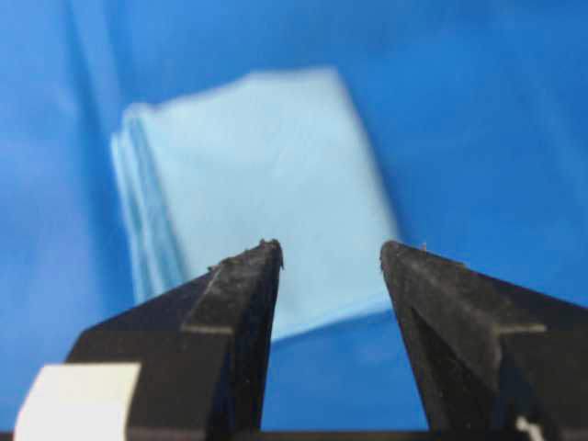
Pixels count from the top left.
Question: What's the depth of the spot at pixel (147, 105) in this frame? Roughly is fine. Reply in plain English.
Answer: About 15 inches.

Question: Does the spot at pixel (181, 37) appear deeper in the image than the spot at pixel (199, 396)?
Answer: yes

Question: I want to know how far the spot at pixel (518, 110) is from the camera. Roughly is fine. Reply in plain English.
Answer: Roughly 15 inches from the viewpoint.

Question: how far away is the spot at pixel (460, 84) from the camera in this shot
Roughly is fine. Reply in plain English.
Answer: It's roughly 15 inches from the lens.

Question: I want to know how far the spot at pixel (29, 128) is from the camera. Roughly is fine. Reply in plain English.
Answer: That's 15 inches.

Question: I'm checking: the spot at pixel (263, 89) further than 6 inches from the camera?
Answer: yes

